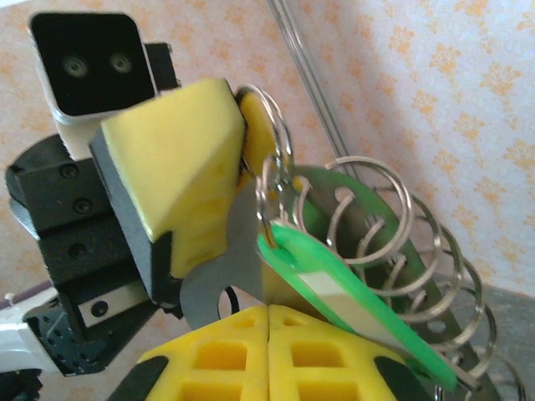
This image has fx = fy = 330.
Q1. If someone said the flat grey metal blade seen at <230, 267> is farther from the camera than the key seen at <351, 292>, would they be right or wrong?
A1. Right.

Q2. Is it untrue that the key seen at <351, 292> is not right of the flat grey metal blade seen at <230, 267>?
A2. Yes.

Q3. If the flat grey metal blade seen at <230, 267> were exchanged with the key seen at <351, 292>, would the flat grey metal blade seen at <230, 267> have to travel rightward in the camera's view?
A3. Yes.

